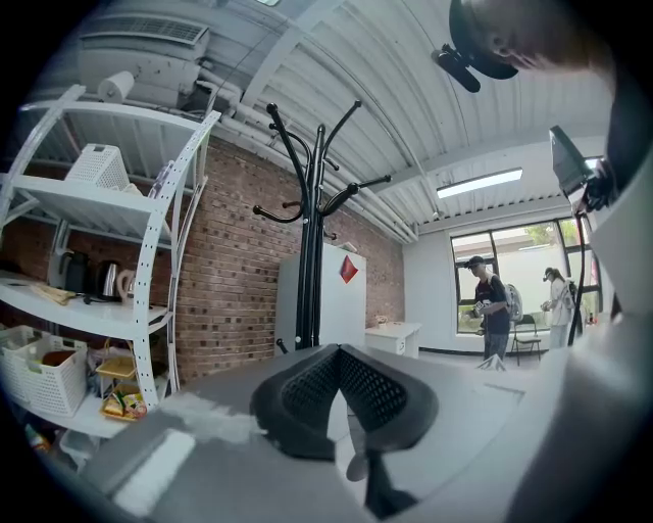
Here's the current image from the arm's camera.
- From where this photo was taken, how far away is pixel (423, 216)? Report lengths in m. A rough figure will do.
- Approximately 2.9 metres.
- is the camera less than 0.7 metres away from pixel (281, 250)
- Nope.
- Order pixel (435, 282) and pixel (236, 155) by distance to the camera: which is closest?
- Pixel (236, 155).
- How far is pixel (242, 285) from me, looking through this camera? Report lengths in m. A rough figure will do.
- Approximately 1.1 metres.
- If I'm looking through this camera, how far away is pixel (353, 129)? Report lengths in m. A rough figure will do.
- Approximately 1.3 metres.
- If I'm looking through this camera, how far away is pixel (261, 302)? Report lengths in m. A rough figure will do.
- Approximately 1.2 metres.
